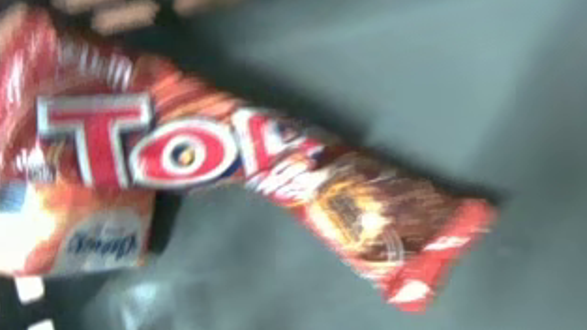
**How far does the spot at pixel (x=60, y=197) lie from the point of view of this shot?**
218 mm

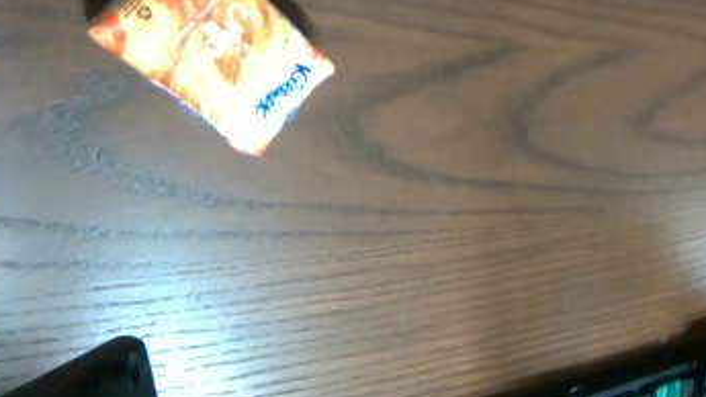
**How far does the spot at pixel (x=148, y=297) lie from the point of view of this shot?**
296 mm

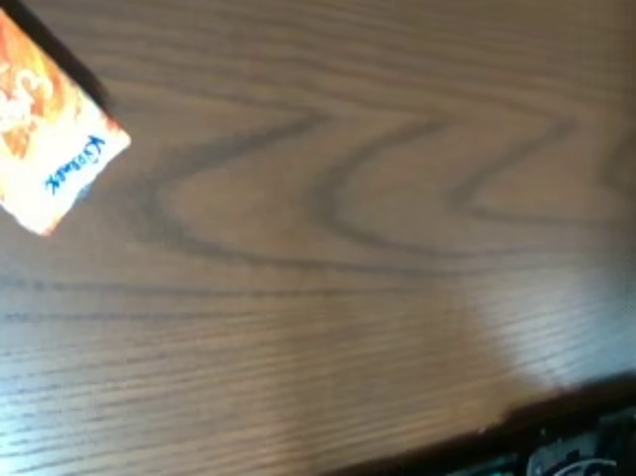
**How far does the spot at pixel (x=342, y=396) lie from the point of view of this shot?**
395 mm

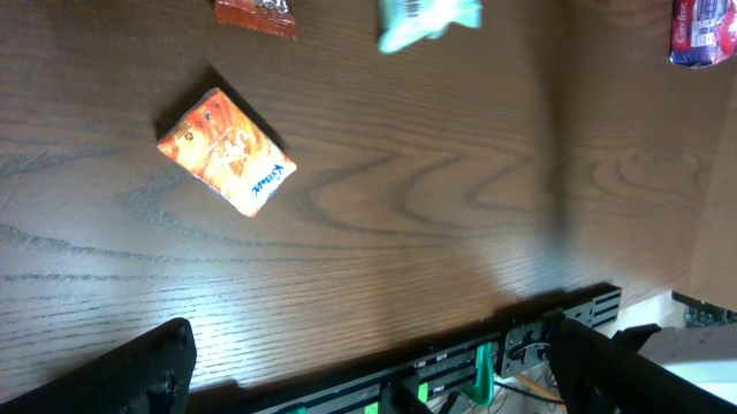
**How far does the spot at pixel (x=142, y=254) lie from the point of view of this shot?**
251 mm

